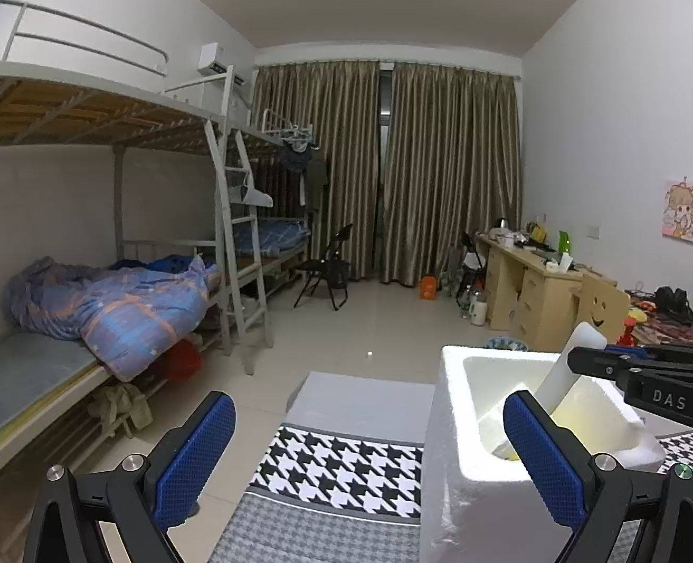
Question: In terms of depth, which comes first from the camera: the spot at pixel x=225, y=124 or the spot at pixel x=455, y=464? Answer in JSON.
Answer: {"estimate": "spot at pixel x=455, y=464"}

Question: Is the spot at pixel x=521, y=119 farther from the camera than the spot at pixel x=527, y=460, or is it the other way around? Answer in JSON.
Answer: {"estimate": "spot at pixel x=521, y=119"}

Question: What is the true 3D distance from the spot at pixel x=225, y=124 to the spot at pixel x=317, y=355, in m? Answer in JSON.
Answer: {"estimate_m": 1.58}

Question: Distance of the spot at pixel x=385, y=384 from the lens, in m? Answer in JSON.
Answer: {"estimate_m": 0.53}

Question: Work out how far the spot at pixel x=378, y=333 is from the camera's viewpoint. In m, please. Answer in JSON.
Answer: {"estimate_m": 2.51}

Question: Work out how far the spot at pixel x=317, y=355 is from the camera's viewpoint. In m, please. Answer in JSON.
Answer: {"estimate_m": 2.14}

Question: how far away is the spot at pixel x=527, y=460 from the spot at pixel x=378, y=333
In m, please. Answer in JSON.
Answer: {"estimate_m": 2.46}

